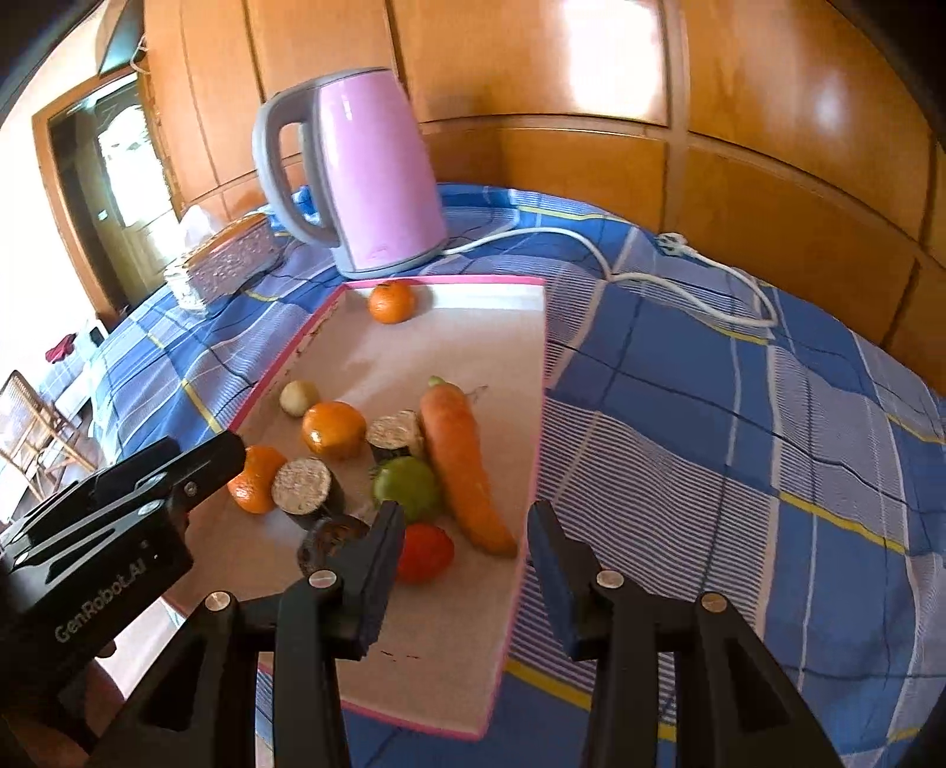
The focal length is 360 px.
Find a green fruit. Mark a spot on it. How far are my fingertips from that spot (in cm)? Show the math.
Where the fingertips would meet: at (467, 512), depth: about 12.9 cm
Green fruit: at (405, 481), depth: about 16.0 cm
Forward = object depth - fingertip depth = 16.0 - 12.9 = 3.1 cm
Right of the fingertips: about -2.7 cm
Down from the fingertips: about -0.5 cm
Distance = sqrt(forward^2 + right^2 + down^2) = sqrt(3.1^2 + (-2.7)^2 + (-0.5)^2) = 4.1 cm
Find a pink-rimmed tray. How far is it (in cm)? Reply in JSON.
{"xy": [431, 673], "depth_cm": 12.3}
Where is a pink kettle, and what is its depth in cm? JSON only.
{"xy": [366, 163], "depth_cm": 28.2}
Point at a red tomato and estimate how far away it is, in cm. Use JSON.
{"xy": [425, 556], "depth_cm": 14.4}
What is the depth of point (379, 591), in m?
0.078
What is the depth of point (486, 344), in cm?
26.2
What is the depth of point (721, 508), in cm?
16.1
